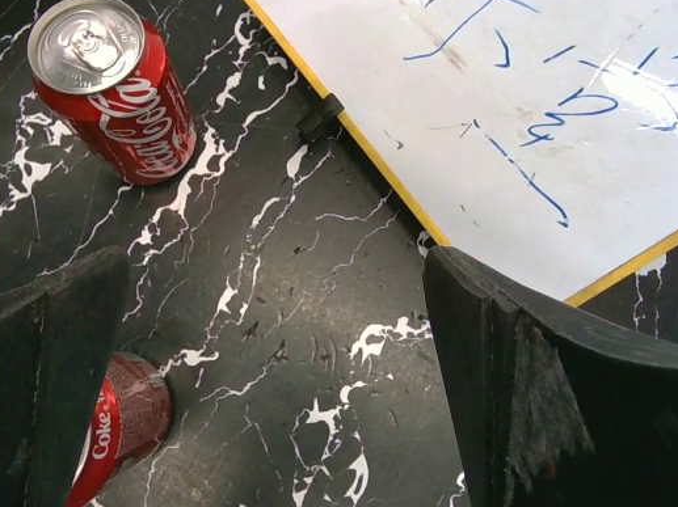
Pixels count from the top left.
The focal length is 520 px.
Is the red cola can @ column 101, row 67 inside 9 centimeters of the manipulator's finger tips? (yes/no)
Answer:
No.
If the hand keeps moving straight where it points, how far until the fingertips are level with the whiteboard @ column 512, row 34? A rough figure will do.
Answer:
That'd be 0.16 meters.
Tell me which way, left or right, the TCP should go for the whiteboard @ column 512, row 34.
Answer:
I'd say right.
